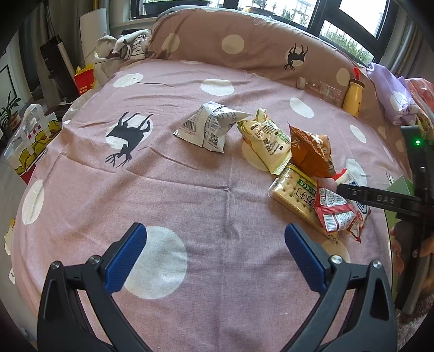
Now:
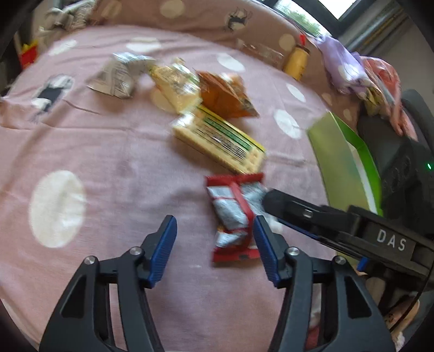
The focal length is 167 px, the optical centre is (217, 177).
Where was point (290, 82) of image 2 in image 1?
[352, 123]
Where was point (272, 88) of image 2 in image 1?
[340, 133]
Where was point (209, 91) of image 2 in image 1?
[300, 150]
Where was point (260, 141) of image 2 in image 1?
hidden
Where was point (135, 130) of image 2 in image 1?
[234, 190]
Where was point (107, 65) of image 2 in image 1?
[195, 115]
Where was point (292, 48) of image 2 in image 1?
[348, 83]
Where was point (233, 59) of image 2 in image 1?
[303, 103]
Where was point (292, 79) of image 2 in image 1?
[352, 117]
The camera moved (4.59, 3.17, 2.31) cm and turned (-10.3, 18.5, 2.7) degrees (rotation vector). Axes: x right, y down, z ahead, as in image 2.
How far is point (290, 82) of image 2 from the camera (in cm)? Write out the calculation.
Same point in image 1: (352, 123)
Lens distortion: too large to triangulate
Estimated depth ≈ 40.6 cm
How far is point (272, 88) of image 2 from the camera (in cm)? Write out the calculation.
Same point in image 1: (340, 133)
Lens distortion: too large to triangulate
Estimated depth ≈ 32.7 cm
